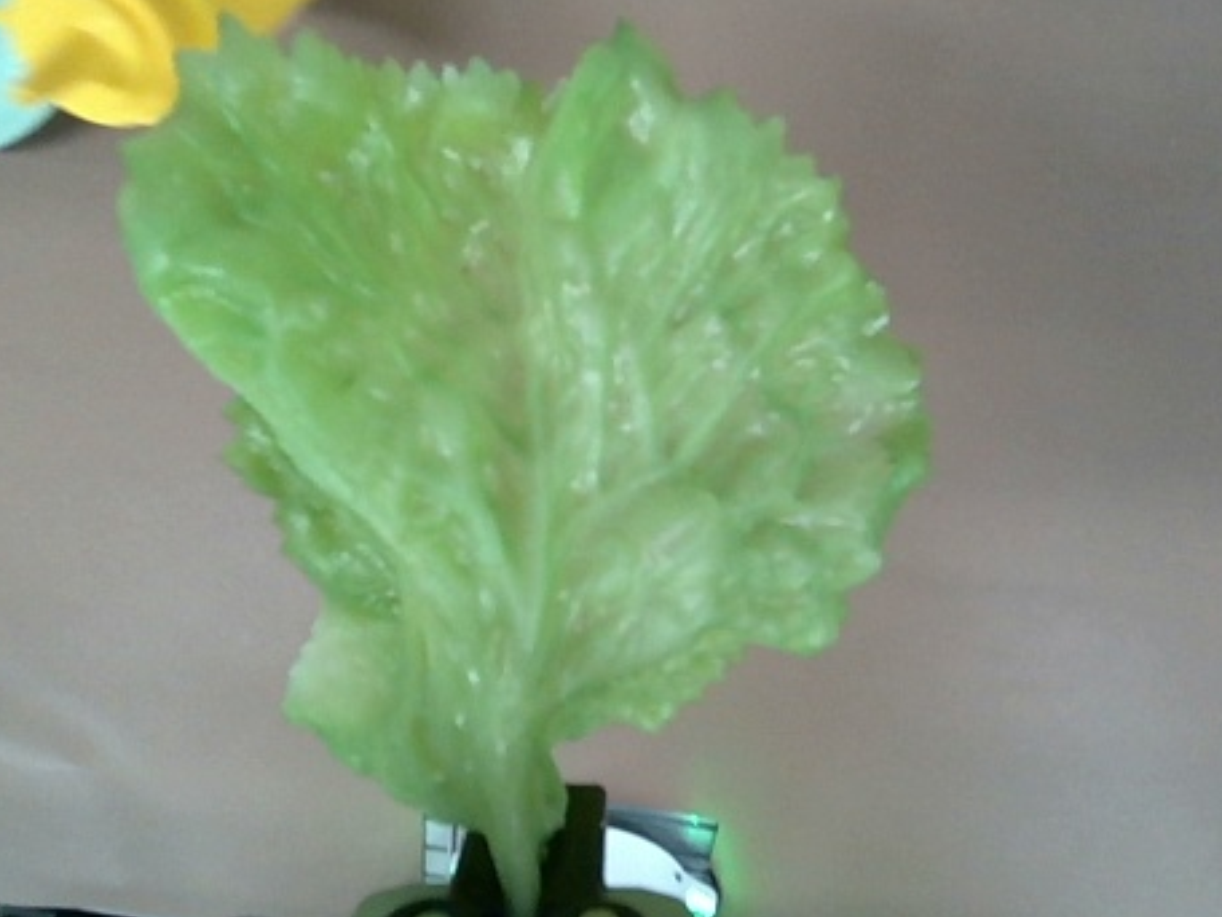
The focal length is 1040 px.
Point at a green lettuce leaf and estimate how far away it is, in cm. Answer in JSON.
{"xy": [582, 414], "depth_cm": 13.2}
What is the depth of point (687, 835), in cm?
70.1
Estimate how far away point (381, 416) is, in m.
0.13
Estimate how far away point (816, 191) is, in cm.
14.1
